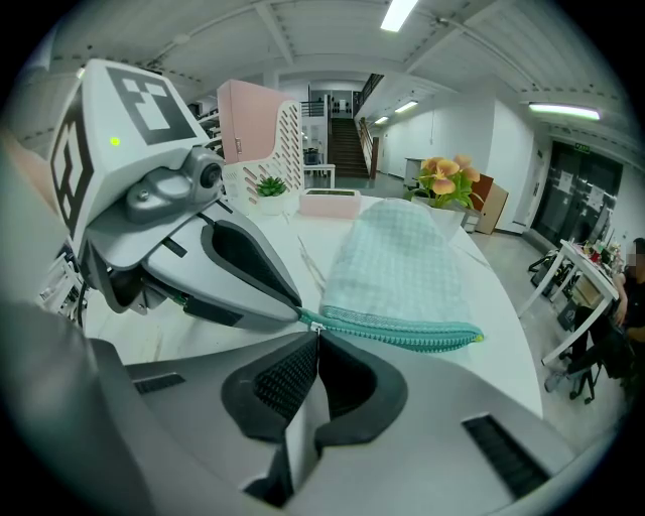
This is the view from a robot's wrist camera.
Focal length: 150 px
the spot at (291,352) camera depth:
7.3 cm
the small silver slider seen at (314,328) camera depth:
11.0 cm
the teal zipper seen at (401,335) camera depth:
8.9 cm
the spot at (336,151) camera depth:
412.8 cm
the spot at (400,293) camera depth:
11.6 cm
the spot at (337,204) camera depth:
30.8 cm
